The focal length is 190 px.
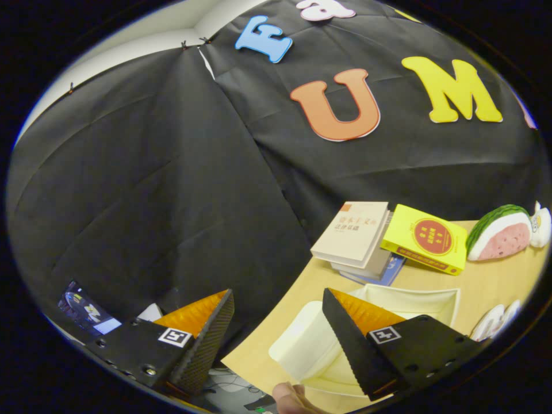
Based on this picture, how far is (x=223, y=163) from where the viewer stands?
78.9 centimetres

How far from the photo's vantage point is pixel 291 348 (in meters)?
0.310

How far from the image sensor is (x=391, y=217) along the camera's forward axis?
49.5cm

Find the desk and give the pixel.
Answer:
(490,284)

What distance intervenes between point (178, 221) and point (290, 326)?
625 mm

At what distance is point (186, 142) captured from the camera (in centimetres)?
69.5

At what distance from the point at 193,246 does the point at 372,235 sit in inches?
27.41

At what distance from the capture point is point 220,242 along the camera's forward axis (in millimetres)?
798

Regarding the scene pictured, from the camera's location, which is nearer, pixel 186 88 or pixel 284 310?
pixel 284 310

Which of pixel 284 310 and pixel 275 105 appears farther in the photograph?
pixel 275 105

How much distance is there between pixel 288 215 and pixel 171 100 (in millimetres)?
908

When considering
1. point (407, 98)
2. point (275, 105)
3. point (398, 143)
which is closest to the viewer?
point (407, 98)

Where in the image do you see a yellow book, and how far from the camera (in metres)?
(426,239), 0.362 metres

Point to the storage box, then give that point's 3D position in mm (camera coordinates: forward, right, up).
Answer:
[311, 345], at (300, 79, -364)

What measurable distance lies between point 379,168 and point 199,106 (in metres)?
0.853

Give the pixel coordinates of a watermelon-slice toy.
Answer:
[500, 233]

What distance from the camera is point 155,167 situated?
63.5 centimetres

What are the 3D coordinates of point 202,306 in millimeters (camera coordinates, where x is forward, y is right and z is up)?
(104, -52, -79)

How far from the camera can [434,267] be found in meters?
0.320

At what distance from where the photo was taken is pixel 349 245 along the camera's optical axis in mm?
464

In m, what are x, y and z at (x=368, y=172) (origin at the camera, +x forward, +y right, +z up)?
(0.659, 0.366, 0.160)
